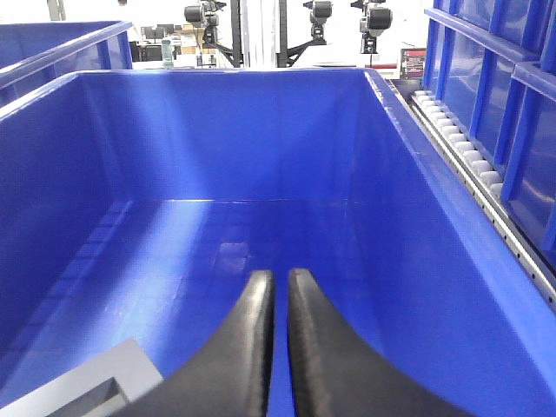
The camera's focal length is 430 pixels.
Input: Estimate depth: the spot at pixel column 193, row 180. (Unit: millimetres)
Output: 558 mm
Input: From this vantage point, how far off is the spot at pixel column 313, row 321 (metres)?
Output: 0.088 m
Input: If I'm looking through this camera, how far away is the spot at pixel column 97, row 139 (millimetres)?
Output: 527 mm
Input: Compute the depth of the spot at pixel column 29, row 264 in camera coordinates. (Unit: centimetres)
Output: 39.0 cm
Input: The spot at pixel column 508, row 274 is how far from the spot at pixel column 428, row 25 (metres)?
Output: 0.823 m
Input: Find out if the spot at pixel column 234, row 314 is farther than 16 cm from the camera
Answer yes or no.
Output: no
